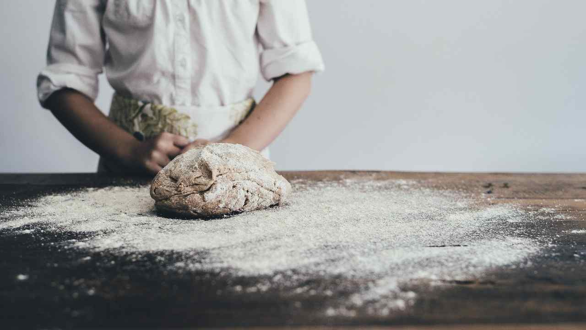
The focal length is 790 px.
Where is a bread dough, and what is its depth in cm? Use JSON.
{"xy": [219, 182], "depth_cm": 126.8}
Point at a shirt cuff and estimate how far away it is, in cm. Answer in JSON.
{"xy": [290, 60], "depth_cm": 167.2}
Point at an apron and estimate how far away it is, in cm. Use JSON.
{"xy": [175, 121], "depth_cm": 161.9}
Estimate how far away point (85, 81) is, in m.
1.675
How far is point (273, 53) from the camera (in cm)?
170.0
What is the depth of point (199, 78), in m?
1.638
